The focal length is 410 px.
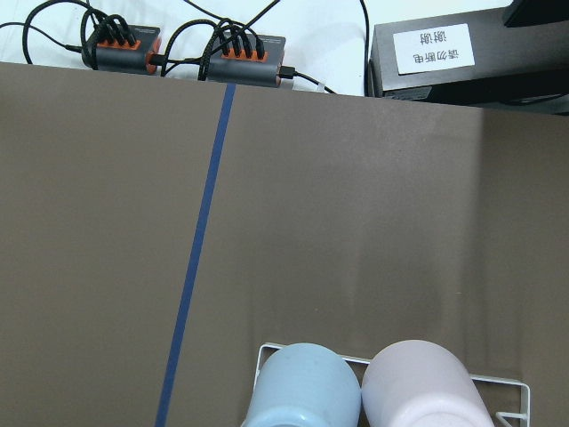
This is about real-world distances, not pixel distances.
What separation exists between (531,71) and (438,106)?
12.1 centimetres

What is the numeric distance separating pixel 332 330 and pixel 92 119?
1.097ft

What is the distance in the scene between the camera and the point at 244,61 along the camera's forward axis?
514 millimetres

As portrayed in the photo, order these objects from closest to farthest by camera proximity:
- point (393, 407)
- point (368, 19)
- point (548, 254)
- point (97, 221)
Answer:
point (393, 407)
point (548, 254)
point (97, 221)
point (368, 19)

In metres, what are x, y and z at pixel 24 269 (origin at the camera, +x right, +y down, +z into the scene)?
(-0.272, 0.059, 0.427)

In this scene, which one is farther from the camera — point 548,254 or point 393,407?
point 548,254

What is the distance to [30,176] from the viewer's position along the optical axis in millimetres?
444

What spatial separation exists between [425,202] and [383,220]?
0.042 m

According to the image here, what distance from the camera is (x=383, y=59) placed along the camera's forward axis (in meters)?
0.452

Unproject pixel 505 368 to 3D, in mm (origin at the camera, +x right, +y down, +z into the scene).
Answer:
(190, 135, 354)

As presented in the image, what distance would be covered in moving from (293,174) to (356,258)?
0.102 meters

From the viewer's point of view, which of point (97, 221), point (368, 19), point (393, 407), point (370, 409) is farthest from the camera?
point (368, 19)

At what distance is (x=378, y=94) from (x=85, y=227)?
0.352 metres

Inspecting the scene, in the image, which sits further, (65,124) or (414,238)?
(65,124)

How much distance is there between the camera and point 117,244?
0.419 m

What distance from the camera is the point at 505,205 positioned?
377 millimetres

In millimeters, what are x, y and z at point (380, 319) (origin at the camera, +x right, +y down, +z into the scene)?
(86, 98, 374)

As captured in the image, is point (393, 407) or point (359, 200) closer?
point (393, 407)

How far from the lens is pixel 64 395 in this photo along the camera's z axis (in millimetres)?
399

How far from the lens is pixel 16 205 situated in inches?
17.34

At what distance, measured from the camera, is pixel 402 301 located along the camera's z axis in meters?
0.375

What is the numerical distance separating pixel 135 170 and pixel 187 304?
150 mm

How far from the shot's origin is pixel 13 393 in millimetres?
406
